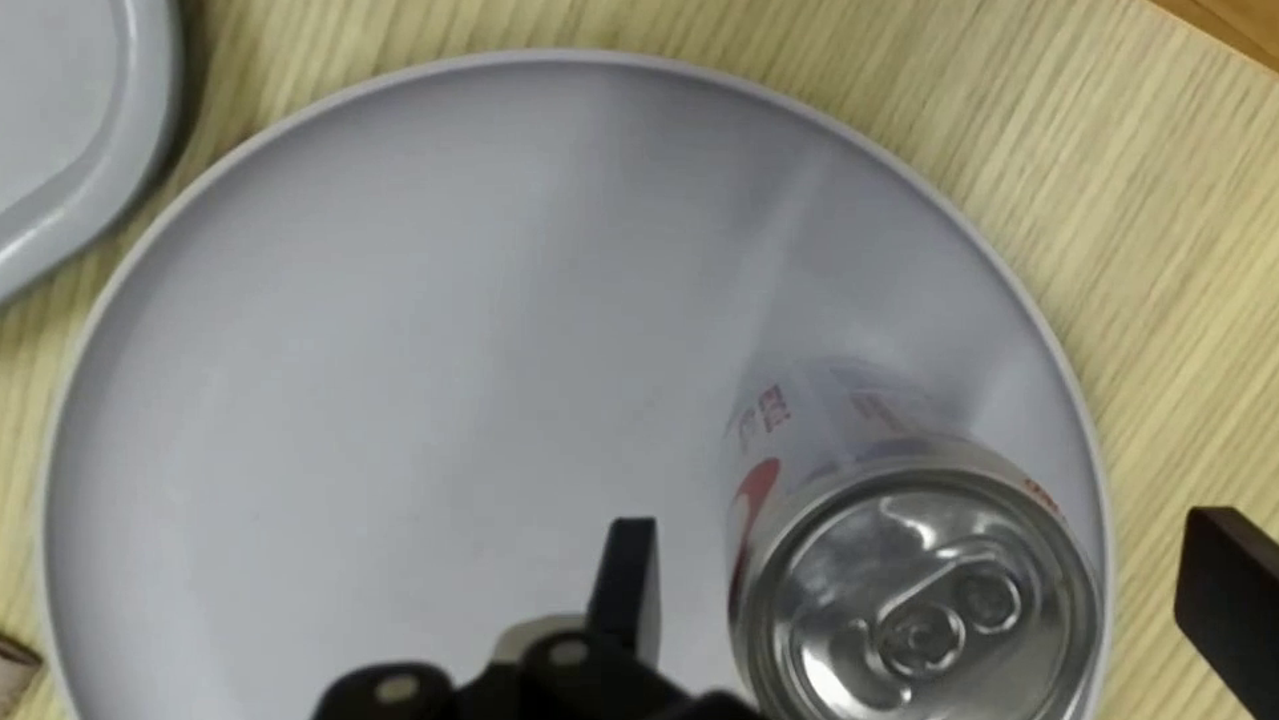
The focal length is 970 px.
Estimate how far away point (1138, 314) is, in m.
0.24
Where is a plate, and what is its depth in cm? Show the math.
Pixel: (436, 317)
Endpoints: (43, 585), (977, 237)
Span in pixels = sqrt((977 - 43)^2 + (585 - 237)^2) = 997 px
Physical span ≈ 24.2 cm
Distance from the camera = focal length * physical span / span in pixels = 970 * 24.2 / 997 = 23.5 cm
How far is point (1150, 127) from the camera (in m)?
0.23
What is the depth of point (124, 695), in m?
0.25
